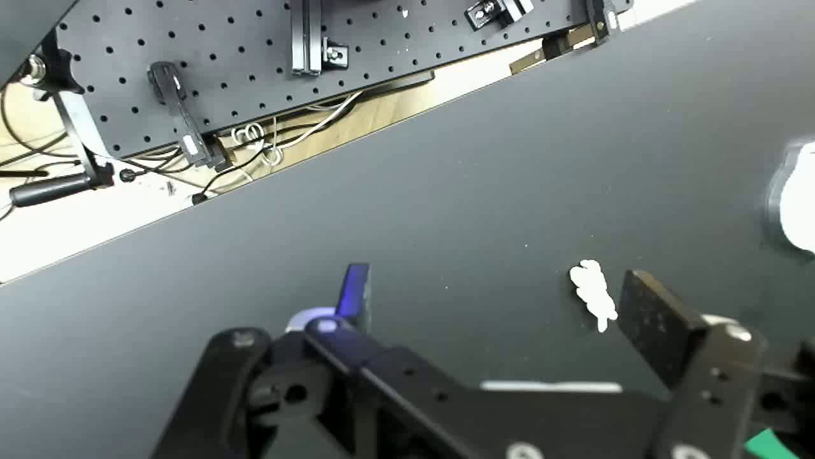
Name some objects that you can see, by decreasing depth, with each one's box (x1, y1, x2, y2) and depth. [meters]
small white figurine: [569, 259, 618, 333]; 0.631 m
black clamp handle: [9, 164, 113, 207]; 0.510 m
black perforated metal board: [57, 0, 586, 157]; 0.484 m

